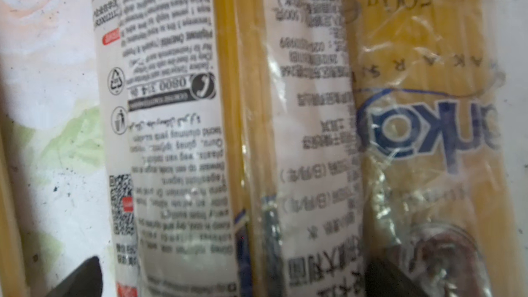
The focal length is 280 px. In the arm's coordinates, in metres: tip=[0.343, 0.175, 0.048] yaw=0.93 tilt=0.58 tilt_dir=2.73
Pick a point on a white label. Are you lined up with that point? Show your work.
White label: at (319, 198)
Where the gripper would land: (230, 274)
Error right in the picture ≈ 0.027 m
Error up in the picture ≈ 0.025 m
Picture right, in the arm's axes = (cos(yaw), sin(yaw)) = (cos(0.93), sin(0.93)) = (0.598, 0.802)
Picture up, in the arm's axes = (-sin(yaw), cos(yaw)) = (-0.802, 0.598)
Move = error right × picture right + error up × picture up = 0.027 × (0.598, 0.802) + 0.025 × (-0.802, 0.598) = (-0.004, 0.037) m
Goal = tip + move = (0.343, 0.175) + (-0.004, 0.037) = (0.339, 0.212) m
Length of the move = √((-0.004)² + 0.037²) = 0.037 m
Lined up (within 0.02 m)? 0.037 ≥ 0.02, so no
